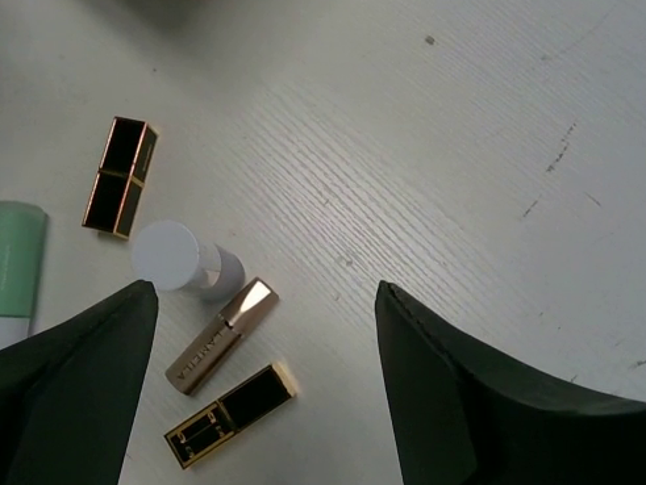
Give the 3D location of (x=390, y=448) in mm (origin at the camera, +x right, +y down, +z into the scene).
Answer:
(38, 119, 301)

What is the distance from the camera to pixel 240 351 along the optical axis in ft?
1.027

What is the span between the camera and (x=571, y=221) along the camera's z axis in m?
0.321

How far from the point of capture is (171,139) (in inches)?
13.30

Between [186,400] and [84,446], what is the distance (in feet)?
0.734

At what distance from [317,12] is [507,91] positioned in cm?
13.6

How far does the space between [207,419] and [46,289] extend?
0.139 meters

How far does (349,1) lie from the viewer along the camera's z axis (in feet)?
1.150

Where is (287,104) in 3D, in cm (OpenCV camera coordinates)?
(-2.4, -9.1, 33.9)

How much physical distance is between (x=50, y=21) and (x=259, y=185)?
201 millimetres

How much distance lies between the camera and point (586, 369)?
0.306 meters

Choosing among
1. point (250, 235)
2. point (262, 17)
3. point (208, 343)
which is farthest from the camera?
point (262, 17)

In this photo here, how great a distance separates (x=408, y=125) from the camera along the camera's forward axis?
0.334 metres

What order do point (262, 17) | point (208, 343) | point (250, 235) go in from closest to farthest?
1. point (208, 343)
2. point (250, 235)
3. point (262, 17)

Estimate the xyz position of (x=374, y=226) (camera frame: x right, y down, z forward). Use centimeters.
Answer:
(3.1, -1.0, 32.4)

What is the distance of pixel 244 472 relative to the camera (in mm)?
302

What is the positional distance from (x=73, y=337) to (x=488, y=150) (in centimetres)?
28.9

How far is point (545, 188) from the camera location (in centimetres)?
32.4

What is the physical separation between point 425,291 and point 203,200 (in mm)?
151

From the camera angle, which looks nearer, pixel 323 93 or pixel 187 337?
pixel 187 337

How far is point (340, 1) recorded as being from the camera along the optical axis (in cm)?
35.1

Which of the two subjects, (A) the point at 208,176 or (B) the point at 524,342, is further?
(A) the point at 208,176
